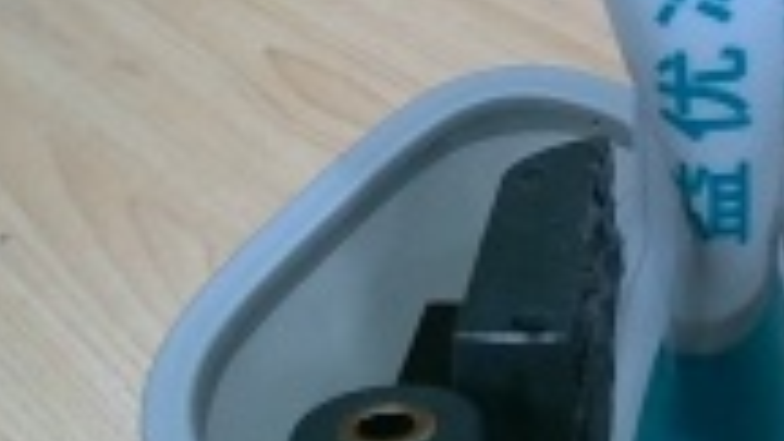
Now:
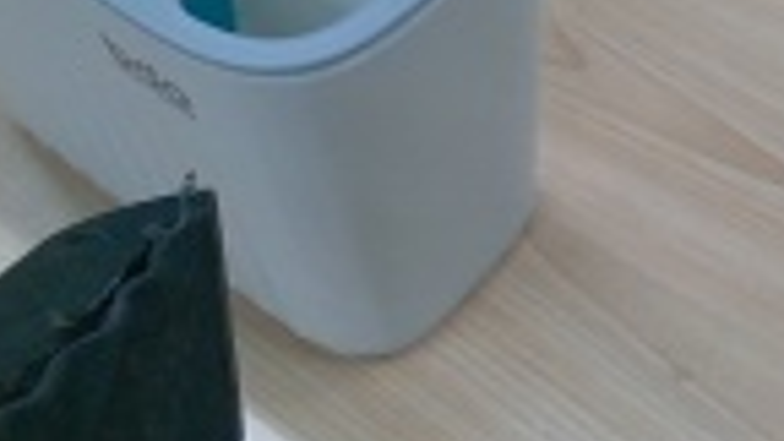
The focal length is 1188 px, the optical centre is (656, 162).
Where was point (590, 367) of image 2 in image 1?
out of view
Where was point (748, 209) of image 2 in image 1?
out of view
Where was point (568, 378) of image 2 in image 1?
out of view
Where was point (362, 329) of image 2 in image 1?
out of view
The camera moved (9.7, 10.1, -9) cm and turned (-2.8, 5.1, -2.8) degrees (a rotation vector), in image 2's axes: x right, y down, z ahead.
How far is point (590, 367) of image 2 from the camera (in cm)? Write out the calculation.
In image 1: out of view, so can't triangulate
Depth by eye ≈ 27.8 cm
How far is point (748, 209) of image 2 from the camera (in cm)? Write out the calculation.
In image 1: out of view, so can't triangulate
Depth by eye ≈ 30.6 cm
